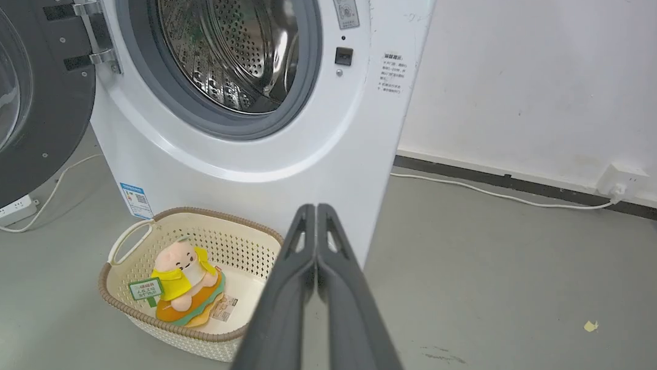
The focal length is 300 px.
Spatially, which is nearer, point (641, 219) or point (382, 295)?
point (382, 295)

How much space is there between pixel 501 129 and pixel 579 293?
1.566 ft

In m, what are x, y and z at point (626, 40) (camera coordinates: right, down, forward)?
(0.707, -0.345, 0.728)

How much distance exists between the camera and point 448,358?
22.61 inches

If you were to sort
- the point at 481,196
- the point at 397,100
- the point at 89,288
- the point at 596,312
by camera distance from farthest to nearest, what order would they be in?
1. the point at 481,196
2. the point at 596,312
3. the point at 89,288
4. the point at 397,100

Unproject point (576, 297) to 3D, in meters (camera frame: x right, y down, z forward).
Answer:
(0.579, 0.263, 0.708)

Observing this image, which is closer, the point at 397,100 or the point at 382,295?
the point at 397,100

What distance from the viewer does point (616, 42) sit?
0.736 metres

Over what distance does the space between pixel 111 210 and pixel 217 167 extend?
1.523 feet

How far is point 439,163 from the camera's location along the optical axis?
103.3 cm

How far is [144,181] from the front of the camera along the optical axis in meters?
0.643

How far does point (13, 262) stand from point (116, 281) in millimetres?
408

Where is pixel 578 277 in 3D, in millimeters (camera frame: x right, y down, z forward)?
(618, 230, 754)

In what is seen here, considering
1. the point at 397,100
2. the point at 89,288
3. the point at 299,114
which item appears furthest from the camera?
the point at 89,288

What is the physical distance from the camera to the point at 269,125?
49.8 centimetres

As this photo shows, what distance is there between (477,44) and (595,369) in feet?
2.547

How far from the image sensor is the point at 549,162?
944 mm

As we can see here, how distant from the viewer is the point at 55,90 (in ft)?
1.433

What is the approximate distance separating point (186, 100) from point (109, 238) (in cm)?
45.5

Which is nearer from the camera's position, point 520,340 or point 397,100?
point 397,100

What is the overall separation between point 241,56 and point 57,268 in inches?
27.45

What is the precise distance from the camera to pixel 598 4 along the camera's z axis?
705mm

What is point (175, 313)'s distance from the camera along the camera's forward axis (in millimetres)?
518
